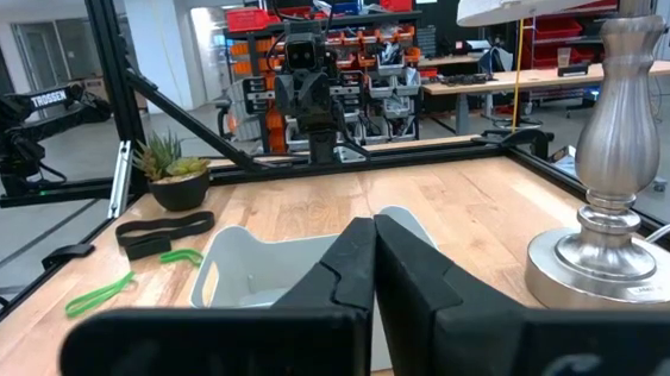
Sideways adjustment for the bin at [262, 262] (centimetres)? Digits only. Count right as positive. -8.8
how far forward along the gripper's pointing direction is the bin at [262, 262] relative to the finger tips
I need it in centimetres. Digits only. 24.4
